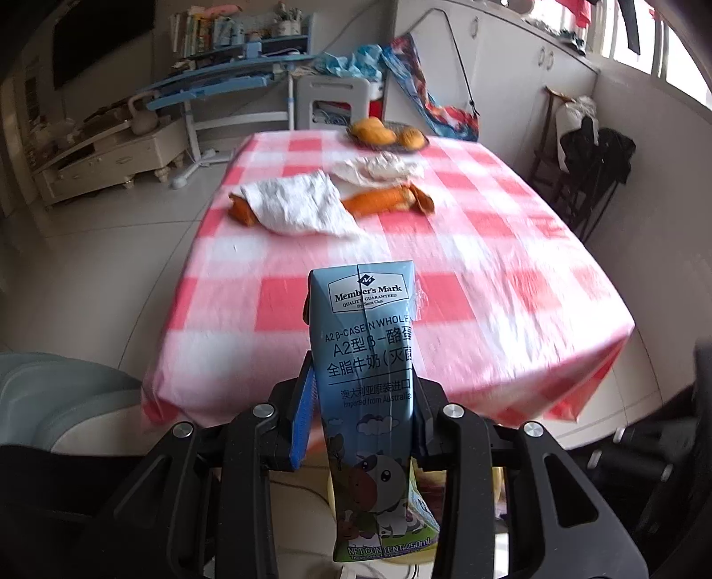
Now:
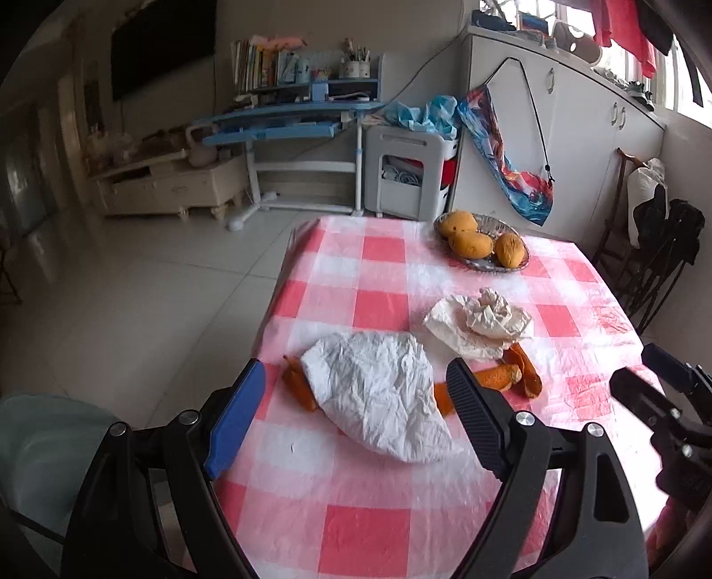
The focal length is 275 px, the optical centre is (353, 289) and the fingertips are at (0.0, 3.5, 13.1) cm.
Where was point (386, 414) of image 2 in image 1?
[301, 205]
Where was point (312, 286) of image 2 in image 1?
[249, 168]
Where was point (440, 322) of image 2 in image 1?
[343, 166]
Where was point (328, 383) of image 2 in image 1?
[260, 198]
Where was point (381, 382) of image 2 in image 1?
[297, 191]
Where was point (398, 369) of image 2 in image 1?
[309, 184]
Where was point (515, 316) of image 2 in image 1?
[406, 165]
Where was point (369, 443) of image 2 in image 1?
[290, 224]
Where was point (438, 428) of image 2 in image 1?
[340, 211]
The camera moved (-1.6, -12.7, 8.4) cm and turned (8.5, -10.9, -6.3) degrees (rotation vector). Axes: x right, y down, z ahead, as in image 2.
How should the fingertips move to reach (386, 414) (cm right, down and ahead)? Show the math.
Match in image 1: (301, 205)
Lens distortion: too large to triangulate
Depth by eye ≈ 17.1 cm
Right of the camera ≈ 2.2 cm
Down from the camera ≈ 8.4 cm
Offset = (right, down, depth) − fingertips = (2.2, 8.4, 17.1) − (0.0, 3.5, 13.1) = (2.2, 4.9, 4.0) cm
Is that point where the fingertips would close? no
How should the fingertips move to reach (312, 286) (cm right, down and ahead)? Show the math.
Match in image 1: (249, 168)
Lens distortion: too large to triangulate
Depth by eye ≈ 30.6 cm
Right of the camera ≈ -4.7 cm
Down from the camera ≈ -0.4 cm
Offset = (right, down, depth) − fingertips = (-4.7, -0.4, 30.6) − (0.0, 3.5, 13.1) = (-4.7, -3.9, 17.5) cm
Is that point where the fingertips would close? no
